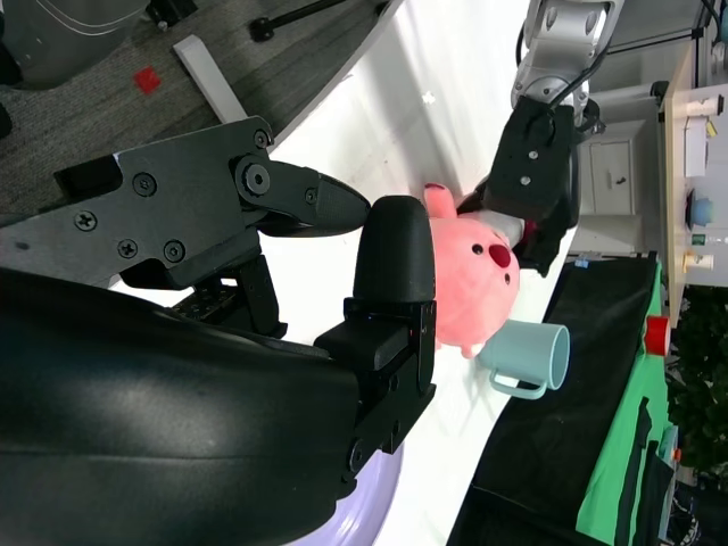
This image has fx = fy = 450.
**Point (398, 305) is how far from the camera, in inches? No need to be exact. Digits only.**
5

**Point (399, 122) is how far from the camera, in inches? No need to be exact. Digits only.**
17

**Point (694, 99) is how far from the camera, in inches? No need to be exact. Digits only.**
81

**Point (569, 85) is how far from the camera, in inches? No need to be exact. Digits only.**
13

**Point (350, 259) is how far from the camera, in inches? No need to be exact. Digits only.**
16

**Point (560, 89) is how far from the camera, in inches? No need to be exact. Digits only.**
13

